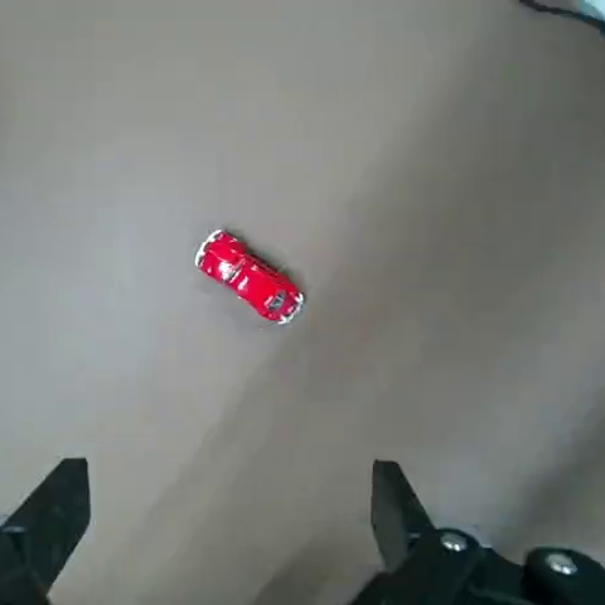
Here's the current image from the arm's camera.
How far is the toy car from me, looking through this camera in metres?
0.472
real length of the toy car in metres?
0.117
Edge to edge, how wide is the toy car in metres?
0.044
